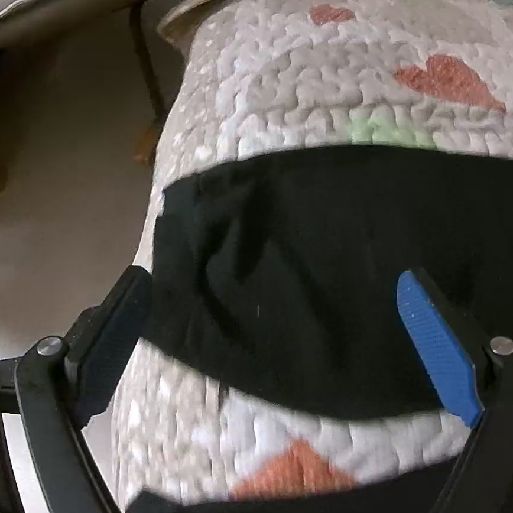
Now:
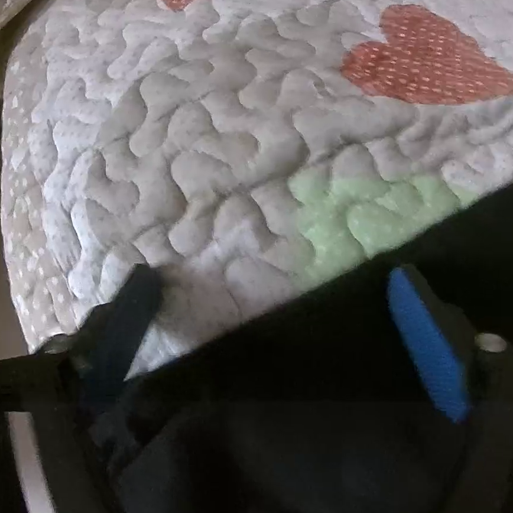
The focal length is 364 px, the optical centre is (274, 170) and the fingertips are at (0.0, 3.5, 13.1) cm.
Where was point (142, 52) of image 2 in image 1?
[294, 39]
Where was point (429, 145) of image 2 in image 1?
[428, 118]
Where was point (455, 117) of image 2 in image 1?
[445, 107]
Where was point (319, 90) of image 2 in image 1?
[377, 77]
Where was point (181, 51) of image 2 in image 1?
[314, 43]
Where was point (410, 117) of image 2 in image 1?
[419, 99]
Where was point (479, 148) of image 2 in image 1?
[460, 130]
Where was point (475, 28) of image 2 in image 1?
[491, 79]
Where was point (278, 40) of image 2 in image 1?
[366, 53]
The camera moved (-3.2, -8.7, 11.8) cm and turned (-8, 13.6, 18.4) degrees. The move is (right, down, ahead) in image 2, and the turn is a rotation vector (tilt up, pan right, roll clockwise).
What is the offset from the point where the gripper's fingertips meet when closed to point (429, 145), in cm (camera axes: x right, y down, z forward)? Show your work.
In image 1: (428, 118)
Lens distortion: large, but it has little effect on this depth
Without the rotation = (428, 118) rotated by (8, -13.6, -18.4) degrees = (308, 38)
Disparity in x = 308 - 429 = -121 px
Pixels from centre = 308 - 274 = 34 px
Depth = (focal length × move right - pixels from centre × move ahead) / disparity = (364 × (-3.2) - 34 × 11.8) / (-121) = (-1164.8 - 401.2) / (-121) = -1566 / (-121) = 12.9 cm
Right of the camera ≈ 5.9 cm
Down from the camera ≈ -1.0 cm
Offset = (right, down, depth) - fingertips = (5.9, -1.0, 12.9) - (0.0, 3.5, 13.1) = (5.9, -4.5, -0.2) cm
Between the fingers? no
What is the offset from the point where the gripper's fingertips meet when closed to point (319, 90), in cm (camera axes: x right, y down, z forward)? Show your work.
In image 1: (377, 77)
Lens distortion: too large to triangulate
Estimated depth ≈ 14.3 cm
Right of the camera = (x - centre x) × depth / focal length = (319 - 274) × 14.3 / 364 = 1.8 cm
Down from the camera = (y - centre y) × depth / focal length = (90 - 170) × 14.3 / 364 = -3.1 cm
Offset = (right, down, depth) - fingertips = (1.8, -3.1, 14.3) - (0.0, 3.5, 13.1) = (1.8, -6.6, 1.2) cm
Between the fingers? no
